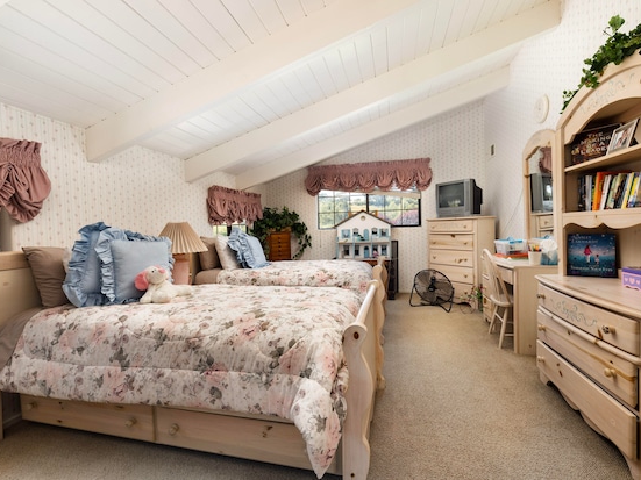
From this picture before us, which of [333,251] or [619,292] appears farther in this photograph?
[333,251]

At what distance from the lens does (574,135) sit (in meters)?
2.06

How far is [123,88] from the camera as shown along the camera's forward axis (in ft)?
7.50

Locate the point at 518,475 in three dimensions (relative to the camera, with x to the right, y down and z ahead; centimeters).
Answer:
(88, 105, 143)

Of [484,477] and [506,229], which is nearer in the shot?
[484,477]

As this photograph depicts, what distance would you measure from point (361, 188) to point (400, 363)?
3.49 metres

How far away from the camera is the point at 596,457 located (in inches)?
60.0

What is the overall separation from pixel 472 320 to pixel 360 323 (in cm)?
313

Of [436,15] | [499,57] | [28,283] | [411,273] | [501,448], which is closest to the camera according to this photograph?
[501,448]

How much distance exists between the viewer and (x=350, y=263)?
3.73 m

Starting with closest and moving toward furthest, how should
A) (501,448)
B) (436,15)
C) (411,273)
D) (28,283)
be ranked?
(501,448) < (28,283) < (436,15) < (411,273)

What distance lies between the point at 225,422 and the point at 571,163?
8.56 feet

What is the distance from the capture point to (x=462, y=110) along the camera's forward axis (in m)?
5.22

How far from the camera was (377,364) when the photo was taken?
2094 millimetres

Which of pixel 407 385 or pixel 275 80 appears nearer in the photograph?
pixel 407 385

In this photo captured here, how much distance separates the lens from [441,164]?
536cm

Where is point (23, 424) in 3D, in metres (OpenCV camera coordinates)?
(-1.79, 1.12, 1.94)

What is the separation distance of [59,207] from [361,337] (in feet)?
8.13

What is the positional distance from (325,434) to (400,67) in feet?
11.2

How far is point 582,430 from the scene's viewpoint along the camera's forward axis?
172 centimetres

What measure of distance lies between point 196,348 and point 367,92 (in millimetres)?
3019

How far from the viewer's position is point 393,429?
5.81ft

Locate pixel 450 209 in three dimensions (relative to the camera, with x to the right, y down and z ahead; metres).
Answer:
(1.90, -0.44, 4.70)
